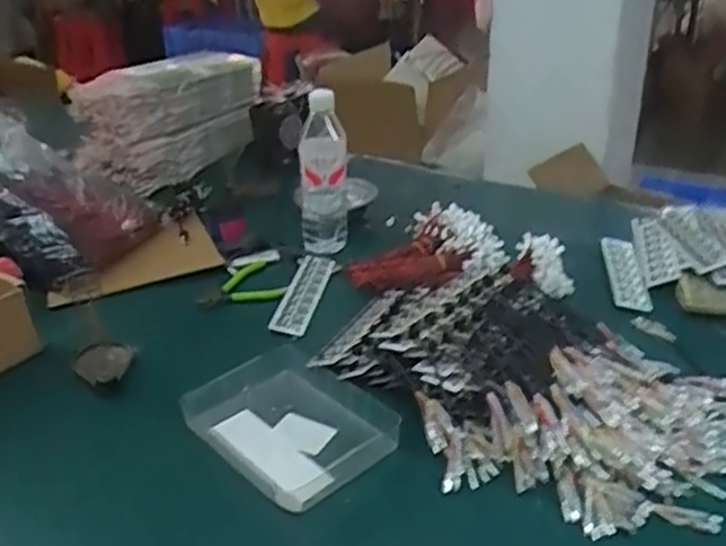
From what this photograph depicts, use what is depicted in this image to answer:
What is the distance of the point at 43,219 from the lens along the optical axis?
36.90 inches

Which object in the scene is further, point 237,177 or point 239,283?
point 237,177

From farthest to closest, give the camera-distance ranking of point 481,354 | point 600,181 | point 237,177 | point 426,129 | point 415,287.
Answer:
point 426,129 > point 600,181 > point 237,177 > point 415,287 > point 481,354

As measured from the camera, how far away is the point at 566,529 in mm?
615

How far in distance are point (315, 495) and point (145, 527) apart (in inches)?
13.59

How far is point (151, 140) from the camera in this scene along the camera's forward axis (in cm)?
123.0

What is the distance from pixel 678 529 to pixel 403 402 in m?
0.273

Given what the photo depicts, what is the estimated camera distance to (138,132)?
46.62 inches

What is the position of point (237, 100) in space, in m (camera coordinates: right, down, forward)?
(-0.226, -0.309, 1.329)

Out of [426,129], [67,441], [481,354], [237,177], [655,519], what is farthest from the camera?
[426,129]

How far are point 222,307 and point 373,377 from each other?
254mm

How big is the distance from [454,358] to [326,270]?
31.7 cm

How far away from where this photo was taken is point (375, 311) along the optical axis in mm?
876

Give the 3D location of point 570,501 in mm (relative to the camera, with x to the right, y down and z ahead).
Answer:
(175, 192, 623)

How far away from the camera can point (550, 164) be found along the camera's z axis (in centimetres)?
199.3

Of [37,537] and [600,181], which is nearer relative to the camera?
[37,537]

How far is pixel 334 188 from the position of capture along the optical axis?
99.3cm

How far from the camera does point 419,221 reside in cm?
105.0

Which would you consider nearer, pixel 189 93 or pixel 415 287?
pixel 415 287

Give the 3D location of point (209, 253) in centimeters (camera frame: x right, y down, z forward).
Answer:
(-21.6, -2.8, 103.6)

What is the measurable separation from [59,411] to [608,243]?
2.419ft

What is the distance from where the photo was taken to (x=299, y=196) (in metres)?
1.046

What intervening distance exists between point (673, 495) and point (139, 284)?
2.251 ft
